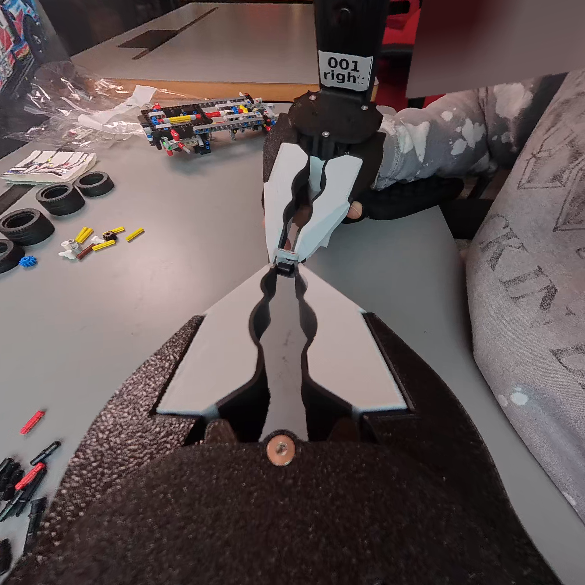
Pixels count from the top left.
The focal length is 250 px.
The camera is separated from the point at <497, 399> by 7 inches.
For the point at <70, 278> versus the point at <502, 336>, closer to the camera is the point at <502, 336>.
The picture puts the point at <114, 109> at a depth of 18 inches.
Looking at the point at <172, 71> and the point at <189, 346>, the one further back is the point at <172, 71>.
